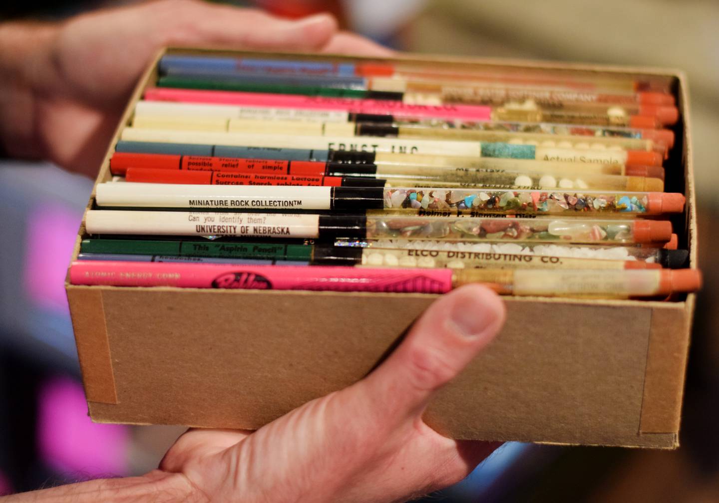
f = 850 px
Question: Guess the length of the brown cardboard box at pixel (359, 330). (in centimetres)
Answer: It's about 14.0 centimeters long.

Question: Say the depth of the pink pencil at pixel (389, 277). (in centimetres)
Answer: It's about 18.9 centimeters away.

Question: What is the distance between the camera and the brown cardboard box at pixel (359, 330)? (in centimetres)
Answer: Maybe 19.1 centimeters.

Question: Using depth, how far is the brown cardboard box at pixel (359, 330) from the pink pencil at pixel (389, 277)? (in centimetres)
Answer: Best guess: 1.4 centimeters.

